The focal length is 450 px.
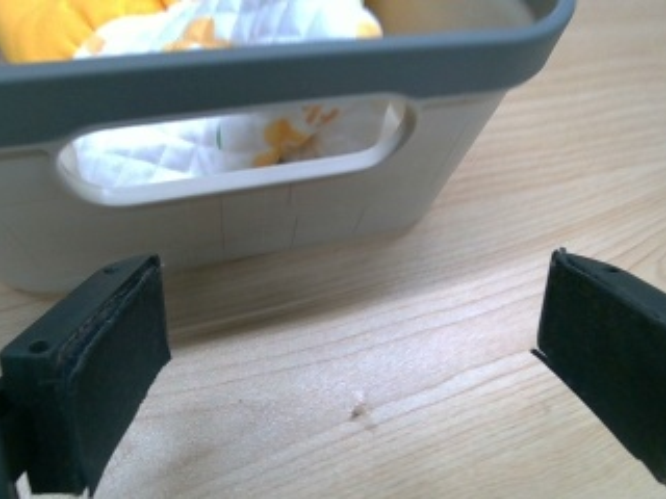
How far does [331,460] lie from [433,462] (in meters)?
0.03

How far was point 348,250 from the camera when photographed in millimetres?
177

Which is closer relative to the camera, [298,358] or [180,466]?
[180,466]

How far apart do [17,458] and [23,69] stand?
0.06 meters

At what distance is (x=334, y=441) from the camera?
0.14 m

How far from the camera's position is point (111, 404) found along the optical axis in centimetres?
7.1

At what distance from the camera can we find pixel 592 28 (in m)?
0.30

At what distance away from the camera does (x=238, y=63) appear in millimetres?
87

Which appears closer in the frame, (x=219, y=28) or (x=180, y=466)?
(x=180, y=466)

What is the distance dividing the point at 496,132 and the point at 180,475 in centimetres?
20.3

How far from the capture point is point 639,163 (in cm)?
23.3

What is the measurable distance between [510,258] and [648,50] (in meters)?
0.21

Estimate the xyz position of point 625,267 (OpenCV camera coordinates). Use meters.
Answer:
(0.121, 0.007, 0.193)

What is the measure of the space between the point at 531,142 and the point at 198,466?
206 mm

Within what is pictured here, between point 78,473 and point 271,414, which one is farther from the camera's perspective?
point 271,414

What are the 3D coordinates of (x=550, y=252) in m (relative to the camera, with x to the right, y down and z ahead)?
(0.090, 0.001, 0.192)

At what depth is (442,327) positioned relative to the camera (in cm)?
16.5

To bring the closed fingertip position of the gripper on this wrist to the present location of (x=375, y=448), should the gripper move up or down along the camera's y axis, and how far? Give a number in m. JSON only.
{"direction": "down", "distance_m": 0.053}

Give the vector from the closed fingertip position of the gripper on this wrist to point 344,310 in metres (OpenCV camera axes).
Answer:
(0.001, 0.014, 0.048)

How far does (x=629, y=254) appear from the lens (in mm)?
198

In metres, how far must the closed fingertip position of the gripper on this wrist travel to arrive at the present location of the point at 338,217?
0.04

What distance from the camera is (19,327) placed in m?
0.14

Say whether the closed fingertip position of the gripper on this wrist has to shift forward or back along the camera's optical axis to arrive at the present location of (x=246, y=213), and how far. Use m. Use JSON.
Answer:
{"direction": "forward", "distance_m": 0.018}

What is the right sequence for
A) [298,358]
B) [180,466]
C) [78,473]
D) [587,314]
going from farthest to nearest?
1. [298,358]
2. [180,466]
3. [587,314]
4. [78,473]

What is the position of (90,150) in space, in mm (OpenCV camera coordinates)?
(-83, -34, 150)

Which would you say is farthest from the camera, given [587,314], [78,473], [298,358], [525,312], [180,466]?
[525,312]
